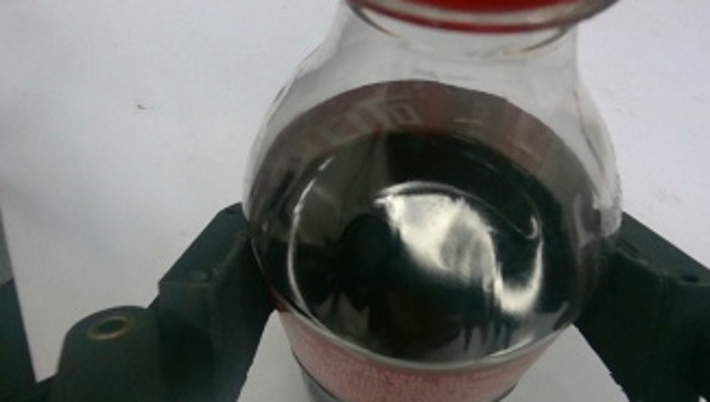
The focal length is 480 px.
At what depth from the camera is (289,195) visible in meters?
0.079

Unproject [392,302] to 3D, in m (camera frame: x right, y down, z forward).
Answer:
(0.006, 0.016, 0.073)

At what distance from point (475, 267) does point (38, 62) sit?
360 mm

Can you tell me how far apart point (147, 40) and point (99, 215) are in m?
0.148

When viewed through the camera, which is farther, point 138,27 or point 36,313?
point 138,27

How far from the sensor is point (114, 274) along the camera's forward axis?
224 millimetres

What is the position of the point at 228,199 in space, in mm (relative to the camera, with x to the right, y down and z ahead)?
(-64, -1, 244)

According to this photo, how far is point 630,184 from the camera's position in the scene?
229 millimetres

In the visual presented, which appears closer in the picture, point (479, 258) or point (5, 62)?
point (479, 258)

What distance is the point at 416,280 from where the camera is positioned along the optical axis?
0.235 ft

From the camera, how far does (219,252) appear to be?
0.268 feet

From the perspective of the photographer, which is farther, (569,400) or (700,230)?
(700,230)

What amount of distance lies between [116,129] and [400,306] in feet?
0.858

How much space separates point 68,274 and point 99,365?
193 millimetres

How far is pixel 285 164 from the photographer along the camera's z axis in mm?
80

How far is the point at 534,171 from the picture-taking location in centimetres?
7.4

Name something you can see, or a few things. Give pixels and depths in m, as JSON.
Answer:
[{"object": "bottle", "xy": [433, 234], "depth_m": 0.072}]

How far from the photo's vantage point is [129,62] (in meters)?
0.320
